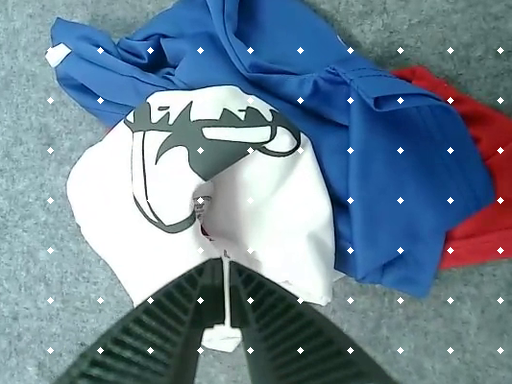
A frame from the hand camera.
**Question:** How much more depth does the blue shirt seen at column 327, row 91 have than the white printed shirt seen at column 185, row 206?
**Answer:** About 5.0 cm

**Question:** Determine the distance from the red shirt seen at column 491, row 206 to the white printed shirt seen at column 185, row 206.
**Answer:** About 17.6 cm

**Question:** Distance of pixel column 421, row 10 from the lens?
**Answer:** About 27.4 cm

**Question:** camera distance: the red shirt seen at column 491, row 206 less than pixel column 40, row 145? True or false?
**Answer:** True

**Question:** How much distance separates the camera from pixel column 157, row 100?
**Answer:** About 22.7 cm

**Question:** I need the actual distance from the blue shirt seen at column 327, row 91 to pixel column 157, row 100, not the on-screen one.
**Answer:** About 9.3 cm

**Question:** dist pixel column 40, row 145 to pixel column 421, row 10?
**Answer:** About 30.2 cm

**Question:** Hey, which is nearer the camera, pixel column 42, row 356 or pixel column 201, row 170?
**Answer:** Pixel column 201, row 170

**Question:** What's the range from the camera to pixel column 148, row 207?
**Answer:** About 21.2 cm

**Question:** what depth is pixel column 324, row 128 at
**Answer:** About 24.3 cm

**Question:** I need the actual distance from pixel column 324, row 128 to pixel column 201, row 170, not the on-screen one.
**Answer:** About 8.7 cm

